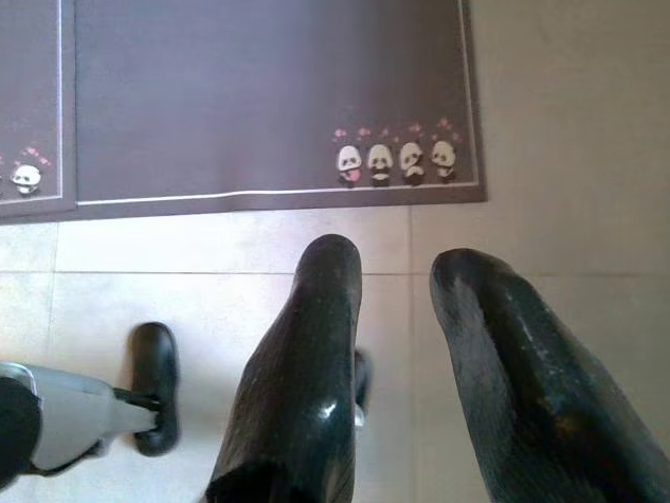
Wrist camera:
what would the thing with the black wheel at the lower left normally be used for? it looks like a caster, which lets furniture or equipment roll across the floor.
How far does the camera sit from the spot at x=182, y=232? 64.8 cm
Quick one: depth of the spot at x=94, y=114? 65.2 cm
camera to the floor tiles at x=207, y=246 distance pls 64.5 cm
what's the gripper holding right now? nothing, it's empty
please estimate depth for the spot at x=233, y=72 64.4 cm
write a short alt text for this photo two black gripper fingers point down over a pale tiled floor beside a dark mat with cartoon pandas on it.
